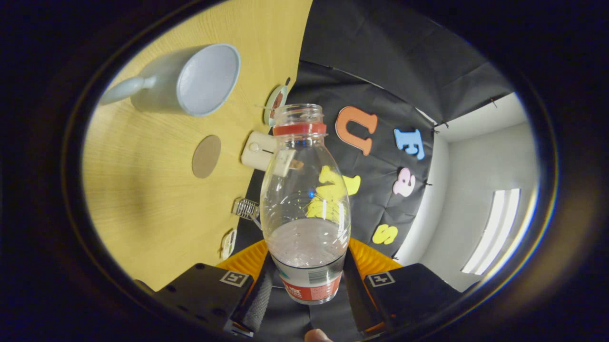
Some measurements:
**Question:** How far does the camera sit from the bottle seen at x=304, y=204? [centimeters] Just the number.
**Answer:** 8.6

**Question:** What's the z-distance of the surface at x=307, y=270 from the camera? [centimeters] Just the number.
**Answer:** 8.9

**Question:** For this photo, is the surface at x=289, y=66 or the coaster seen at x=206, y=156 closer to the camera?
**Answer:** coaster seen at x=206, y=156

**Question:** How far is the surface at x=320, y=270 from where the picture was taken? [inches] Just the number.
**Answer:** 3.6

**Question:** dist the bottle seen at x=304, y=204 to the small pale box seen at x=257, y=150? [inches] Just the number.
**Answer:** 16.6

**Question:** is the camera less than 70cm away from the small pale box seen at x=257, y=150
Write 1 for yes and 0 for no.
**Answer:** 1

